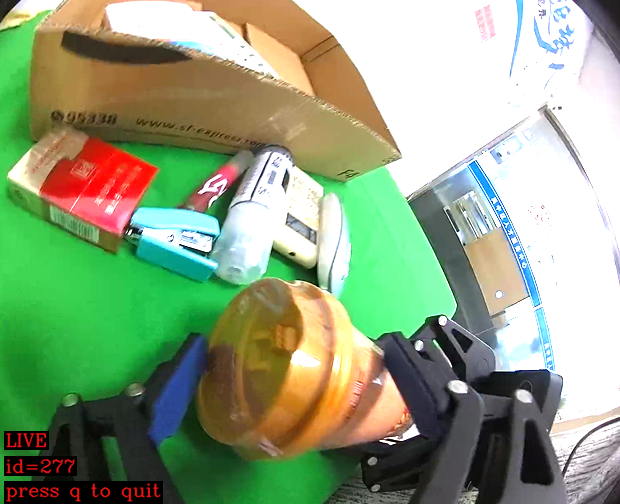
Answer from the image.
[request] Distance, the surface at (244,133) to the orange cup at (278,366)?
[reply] 179 millimeters.
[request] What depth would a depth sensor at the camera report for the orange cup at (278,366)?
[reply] 82 millimeters.
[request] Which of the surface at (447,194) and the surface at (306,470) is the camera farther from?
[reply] The surface at (447,194).
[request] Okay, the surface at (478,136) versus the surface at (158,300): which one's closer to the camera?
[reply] The surface at (158,300).
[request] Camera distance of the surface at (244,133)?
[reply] 189 millimeters.
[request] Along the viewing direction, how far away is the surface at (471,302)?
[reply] 2216 millimeters.
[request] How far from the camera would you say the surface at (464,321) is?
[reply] 2269 millimeters.
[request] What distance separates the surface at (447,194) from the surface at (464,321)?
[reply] 1327 millimeters.
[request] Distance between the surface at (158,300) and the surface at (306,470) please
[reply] 157 millimeters.
